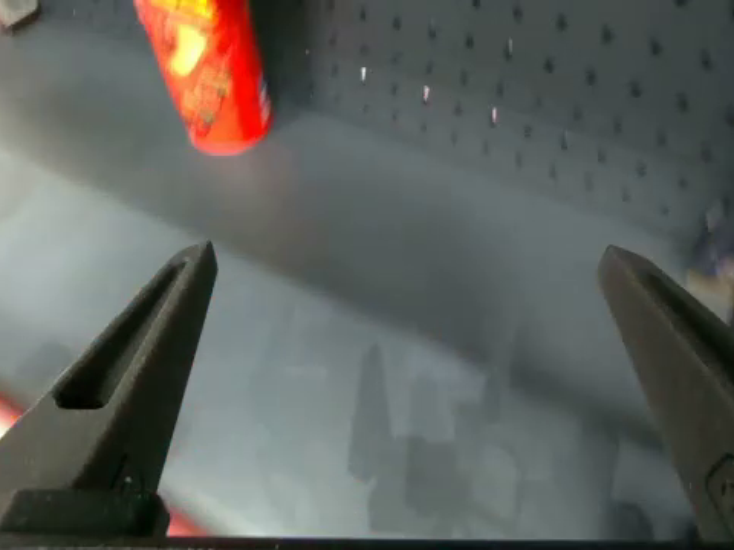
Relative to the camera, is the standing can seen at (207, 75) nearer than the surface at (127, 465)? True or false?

False.

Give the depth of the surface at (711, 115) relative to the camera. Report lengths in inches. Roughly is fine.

11 inches.

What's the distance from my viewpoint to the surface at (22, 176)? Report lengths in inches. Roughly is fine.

15 inches.

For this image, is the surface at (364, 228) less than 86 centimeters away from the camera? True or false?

True.

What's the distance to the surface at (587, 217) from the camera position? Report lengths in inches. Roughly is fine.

14 inches.

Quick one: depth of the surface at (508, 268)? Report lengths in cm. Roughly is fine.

33 centimeters.

